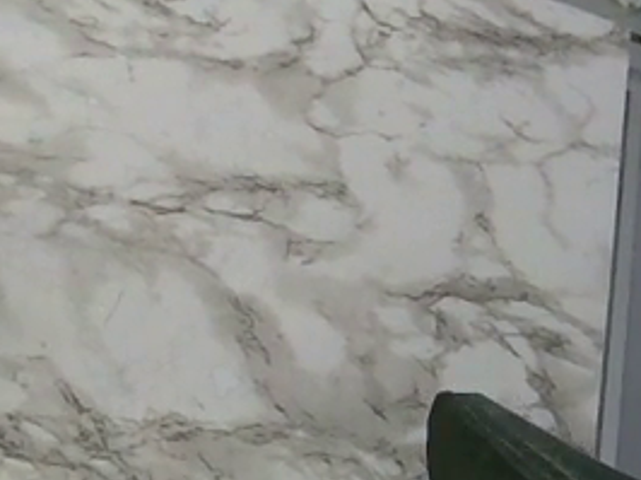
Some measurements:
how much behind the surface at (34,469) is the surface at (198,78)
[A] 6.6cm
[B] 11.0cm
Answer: [B] 11.0cm
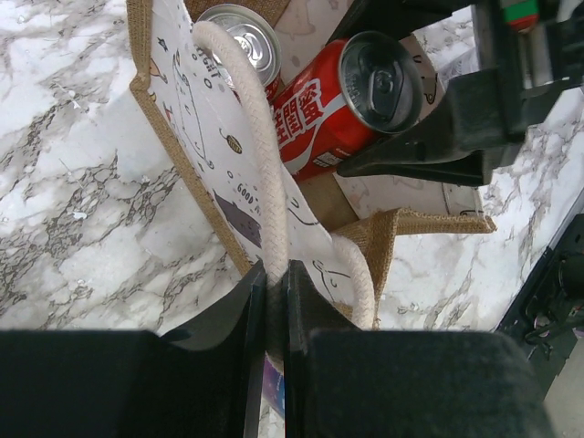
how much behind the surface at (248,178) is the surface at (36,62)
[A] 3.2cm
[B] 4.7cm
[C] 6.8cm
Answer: [C] 6.8cm
